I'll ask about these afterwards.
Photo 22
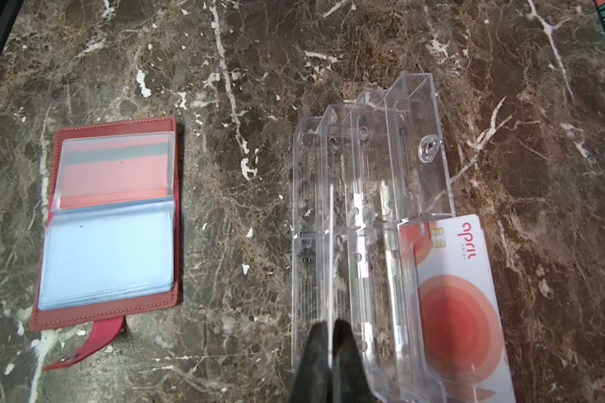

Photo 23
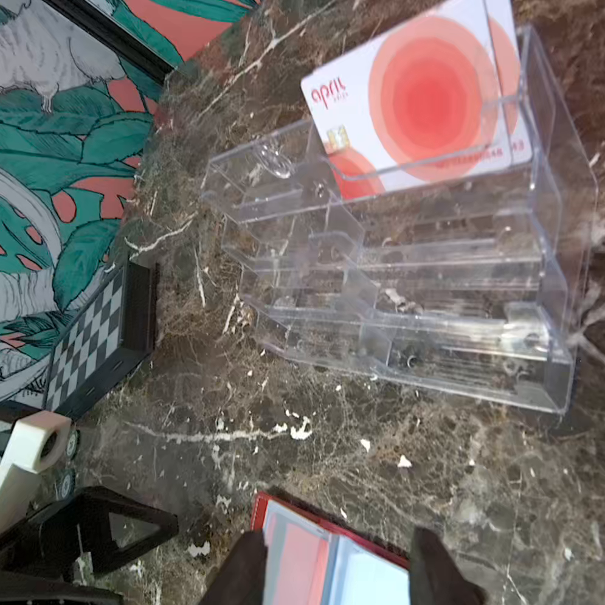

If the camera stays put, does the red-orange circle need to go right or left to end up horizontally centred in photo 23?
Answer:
left
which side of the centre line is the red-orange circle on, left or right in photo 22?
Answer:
right
